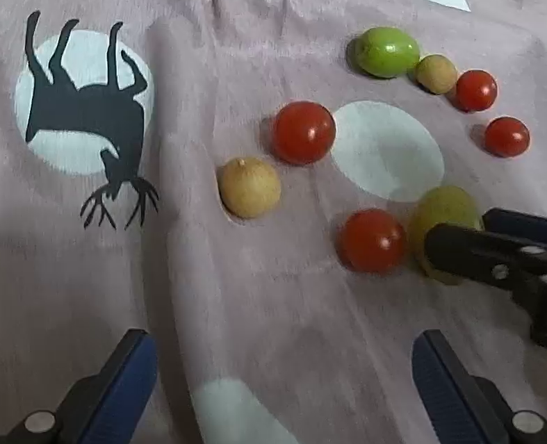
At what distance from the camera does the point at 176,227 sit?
0.144m

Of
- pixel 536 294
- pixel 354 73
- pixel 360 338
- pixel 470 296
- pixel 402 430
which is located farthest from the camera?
pixel 354 73

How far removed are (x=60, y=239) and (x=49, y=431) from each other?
4.46 inches

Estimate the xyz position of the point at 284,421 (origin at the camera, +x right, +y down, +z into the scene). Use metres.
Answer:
(0.003, 0.068, 0.134)

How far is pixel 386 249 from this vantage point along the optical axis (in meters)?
0.171

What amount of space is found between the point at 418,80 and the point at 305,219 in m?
0.136

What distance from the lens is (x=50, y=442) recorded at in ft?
0.220

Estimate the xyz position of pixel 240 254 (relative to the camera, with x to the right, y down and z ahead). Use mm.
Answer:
(-13, 13, 175)

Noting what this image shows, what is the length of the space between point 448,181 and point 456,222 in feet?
0.194

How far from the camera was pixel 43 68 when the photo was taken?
0.164 meters

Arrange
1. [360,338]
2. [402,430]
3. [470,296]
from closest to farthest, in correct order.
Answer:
[402,430] → [360,338] → [470,296]

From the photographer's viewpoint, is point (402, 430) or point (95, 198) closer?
point (402, 430)

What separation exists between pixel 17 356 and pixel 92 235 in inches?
2.42

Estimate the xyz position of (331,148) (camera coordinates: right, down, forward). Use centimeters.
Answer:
(3.0, -3.9, 21.9)

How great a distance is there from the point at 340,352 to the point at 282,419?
0.116ft

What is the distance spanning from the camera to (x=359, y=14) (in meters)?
0.250

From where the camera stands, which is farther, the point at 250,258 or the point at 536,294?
the point at 250,258

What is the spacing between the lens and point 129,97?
187 mm

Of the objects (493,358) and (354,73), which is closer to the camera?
(493,358)

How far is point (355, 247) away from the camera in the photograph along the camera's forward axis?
172mm

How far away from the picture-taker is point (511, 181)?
0.229 m

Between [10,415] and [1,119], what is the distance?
0.126 metres

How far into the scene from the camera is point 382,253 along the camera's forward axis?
6.73 inches
